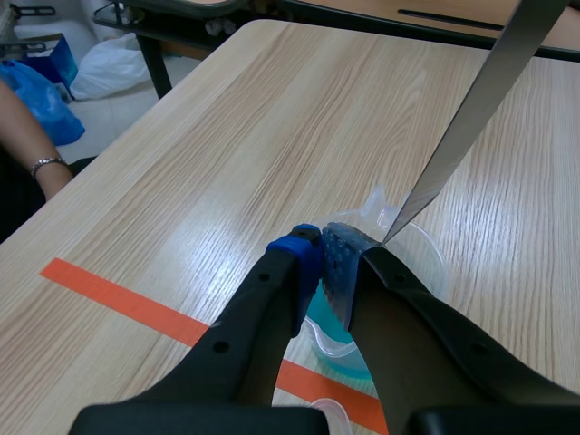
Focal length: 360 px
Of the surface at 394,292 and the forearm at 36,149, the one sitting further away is the forearm at 36,149.
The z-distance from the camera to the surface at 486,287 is 29.3 cm.
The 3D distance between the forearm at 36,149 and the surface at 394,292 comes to 67.1 cm.
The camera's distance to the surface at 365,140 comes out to 41.5 cm.
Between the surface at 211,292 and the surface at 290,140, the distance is 20.9 cm.
